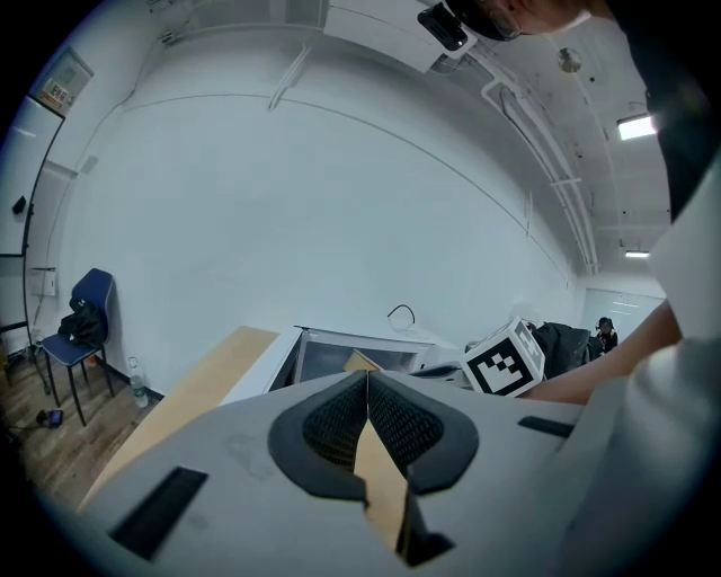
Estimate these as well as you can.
Prompt: Camera-to-point at (339, 212) range, in millimetres?
Response: 811mm.

Prompt: Guess how far the point at (404, 425) is from the lens. Answer in millimetres.
Response: 71mm.

Prompt: How far away does the point at (393, 283) sit from the point where this was shot, in millimetres?
Response: 940mm.

Prompt: Which has the lower depth value, the point at (269, 248) or the point at (487, 353)?
Response: The point at (487, 353).

Prompt: Which is at less depth: the point at (503, 303) or the point at (516, 339)?
Response: The point at (516, 339).

Prompt: Roughly how far is the point at (269, 248) from the point at (393, 283) in the actual scene, in millimetres?
Response: 666mm.

